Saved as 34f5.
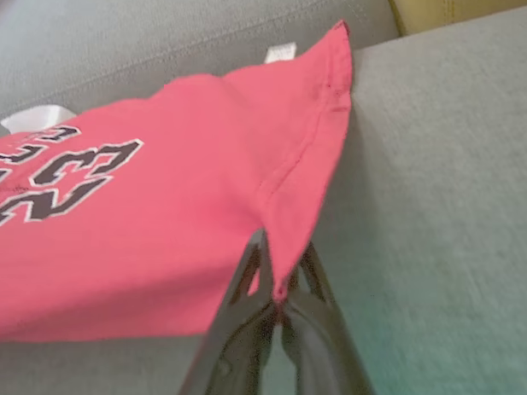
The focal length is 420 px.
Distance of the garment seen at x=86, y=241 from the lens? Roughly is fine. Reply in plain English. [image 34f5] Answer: Close to 188mm.
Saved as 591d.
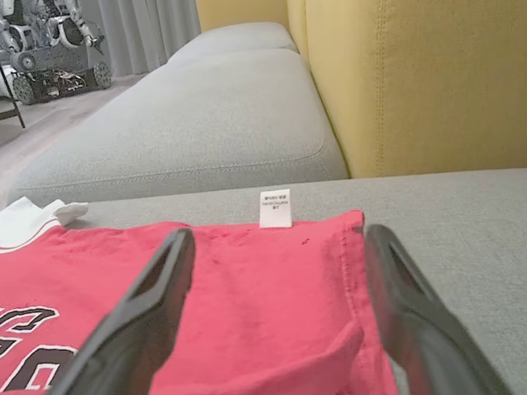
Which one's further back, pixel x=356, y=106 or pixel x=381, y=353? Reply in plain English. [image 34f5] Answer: Pixel x=356, y=106, by depth.
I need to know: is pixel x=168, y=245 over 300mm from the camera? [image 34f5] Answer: No.
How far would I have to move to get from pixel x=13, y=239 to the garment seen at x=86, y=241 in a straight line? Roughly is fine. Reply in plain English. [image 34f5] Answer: Looks like 46mm.
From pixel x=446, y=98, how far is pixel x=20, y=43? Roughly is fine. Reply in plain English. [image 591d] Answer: Just about 3655mm.
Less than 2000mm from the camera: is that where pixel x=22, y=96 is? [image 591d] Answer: No.
